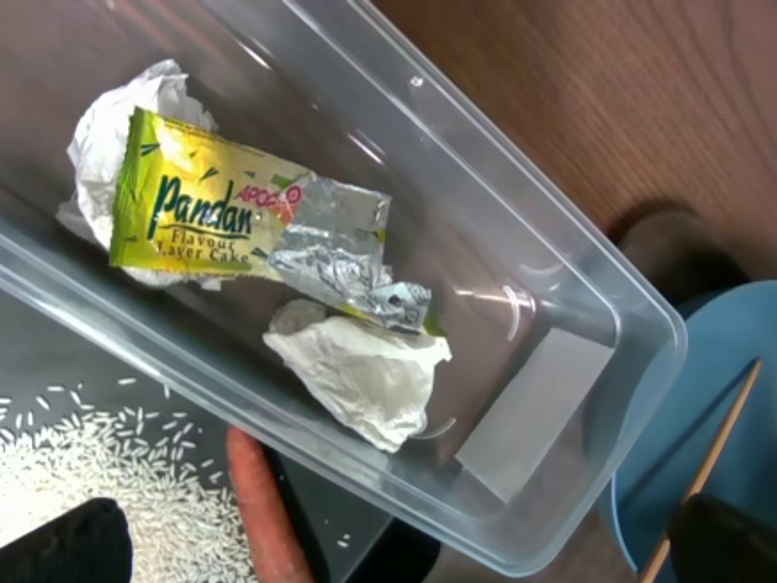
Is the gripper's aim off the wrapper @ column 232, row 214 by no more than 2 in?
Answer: No
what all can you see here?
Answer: clear plastic bin, pandan cake wrapper, crumpled white tissues, a pale flat rectangle, rice grains, an orange-red carrot-like thing, blue bowl, wooden stick
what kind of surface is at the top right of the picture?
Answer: it's a brown surface with a wood grain look.
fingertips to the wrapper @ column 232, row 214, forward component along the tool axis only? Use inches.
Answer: About 6 in
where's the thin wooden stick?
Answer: it's resting in the blue bowl-like thing on the right.
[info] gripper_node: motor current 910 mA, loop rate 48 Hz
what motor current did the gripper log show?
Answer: the log shows a motor current of 910 mA.
